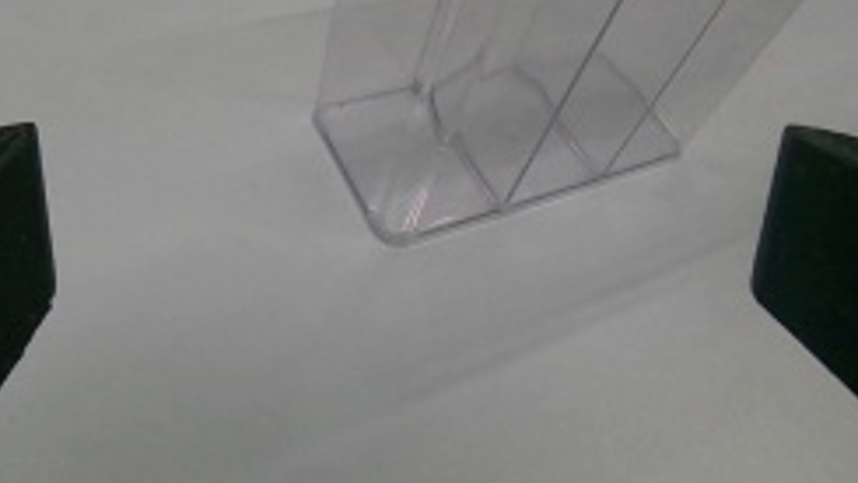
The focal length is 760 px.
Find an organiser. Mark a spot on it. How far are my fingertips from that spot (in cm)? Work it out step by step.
Where the fingertips would meet: at (421, 160), depth ≈ 11.2 cm
Organiser: at (565, 15), depth ≈ 17.2 cm
Ahead = object depth - fingertip depth = 17.2 - 11.2 = 6.0 cm
Right of the fingertips ≈ 3.8 cm
Down from the fingertips ≈ -3.2 cm
Straight-line distance = sqrt(ahead^2 + right^2 + down^2) = sqrt(6.0^2 + 3.8^2 + (-3.2)^2) = 7.8 cm
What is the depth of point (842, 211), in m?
0.08
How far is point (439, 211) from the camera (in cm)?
22.6
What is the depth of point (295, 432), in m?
0.19
